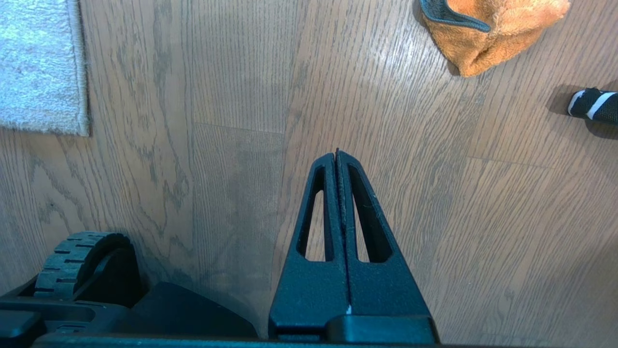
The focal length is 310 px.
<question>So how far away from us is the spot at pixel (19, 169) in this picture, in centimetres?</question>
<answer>~46.7 cm</answer>
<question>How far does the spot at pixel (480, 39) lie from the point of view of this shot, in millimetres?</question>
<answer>~330 mm</answer>
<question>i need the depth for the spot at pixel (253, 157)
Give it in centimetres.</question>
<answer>~44.1 cm</answer>
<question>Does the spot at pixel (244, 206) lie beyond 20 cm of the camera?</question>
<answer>yes</answer>
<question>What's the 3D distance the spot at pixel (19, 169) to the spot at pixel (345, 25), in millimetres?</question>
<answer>~522 mm</answer>
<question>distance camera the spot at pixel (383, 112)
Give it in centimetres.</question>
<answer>~41.0 cm</answer>
